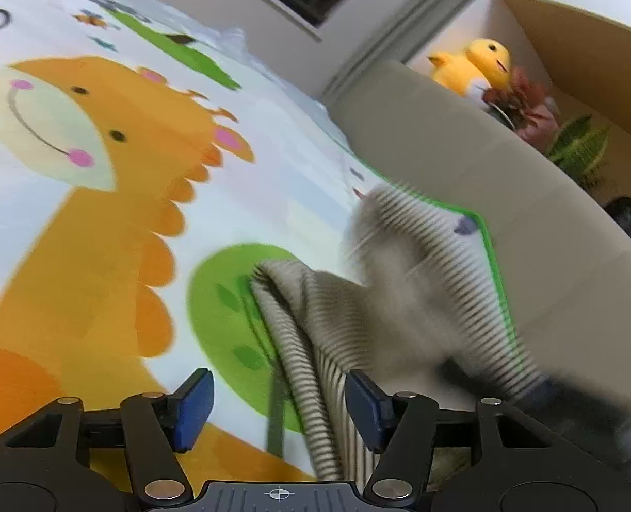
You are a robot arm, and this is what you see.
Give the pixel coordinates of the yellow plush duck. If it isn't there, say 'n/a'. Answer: (473, 65)
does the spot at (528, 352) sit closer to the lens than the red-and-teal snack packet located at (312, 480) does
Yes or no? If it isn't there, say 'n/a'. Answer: n/a
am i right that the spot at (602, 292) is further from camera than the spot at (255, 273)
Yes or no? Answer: yes
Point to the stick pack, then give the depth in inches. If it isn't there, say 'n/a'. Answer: n/a
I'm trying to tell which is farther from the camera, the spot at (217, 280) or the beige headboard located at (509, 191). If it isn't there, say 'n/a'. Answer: the beige headboard located at (509, 191)
